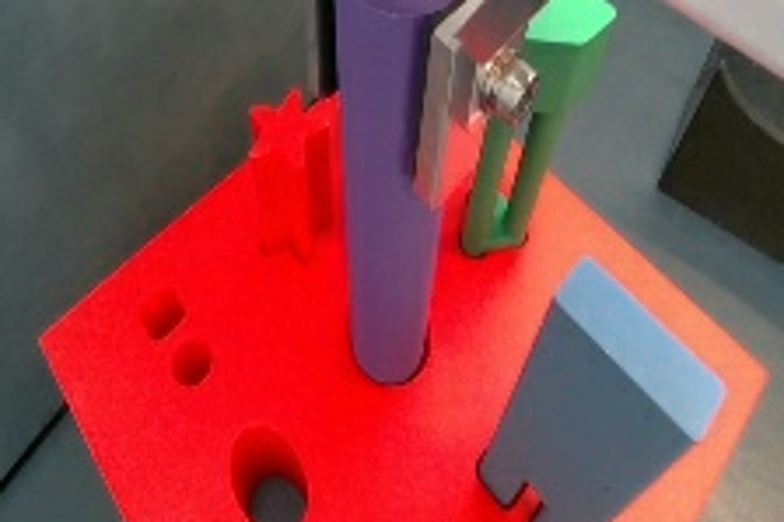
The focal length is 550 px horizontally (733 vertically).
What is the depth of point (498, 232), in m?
0.259
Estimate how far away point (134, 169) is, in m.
0.300
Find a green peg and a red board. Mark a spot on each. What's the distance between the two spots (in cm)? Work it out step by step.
Green peg: at (568, 40), depth ≈ 18.1 cm
Red board: at (208, 362), depth ≈ 25.5 cm
Offset across the image ≈ 16.7 cm
Depth offset = 25.5 - 18.1 = 7.4 cm
Distance = √(offset across the image² + depth offset²) = √(16.7² + 7.4²) = 18.3 cm
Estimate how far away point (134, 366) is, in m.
0.238
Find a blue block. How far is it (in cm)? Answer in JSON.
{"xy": [603, 401], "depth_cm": 13.9}
